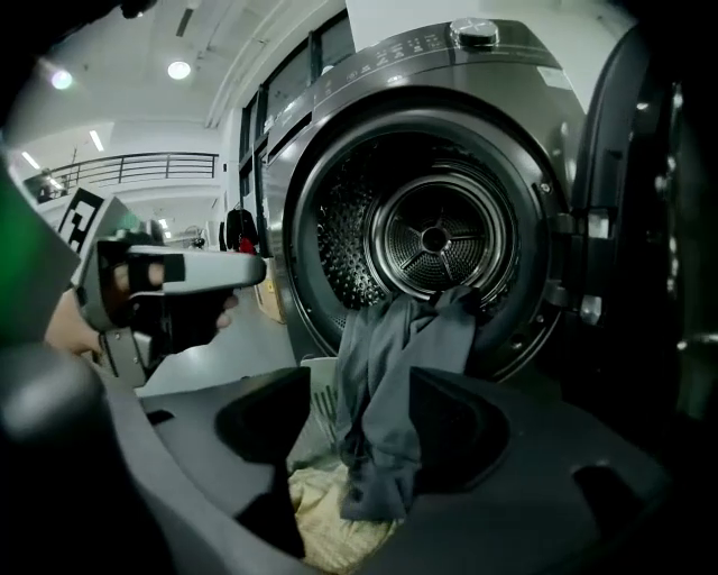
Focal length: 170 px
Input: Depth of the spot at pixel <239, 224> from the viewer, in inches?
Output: 98.6 inches
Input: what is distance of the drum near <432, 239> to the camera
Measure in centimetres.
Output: 60.8 centimetres
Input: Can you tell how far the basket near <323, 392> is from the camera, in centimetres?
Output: 30.2 centimetres
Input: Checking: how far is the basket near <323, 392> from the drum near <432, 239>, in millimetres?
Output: 610 millimetres
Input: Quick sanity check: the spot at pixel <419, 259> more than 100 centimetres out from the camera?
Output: no
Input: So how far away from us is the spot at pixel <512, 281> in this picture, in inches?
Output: 17.3 inches
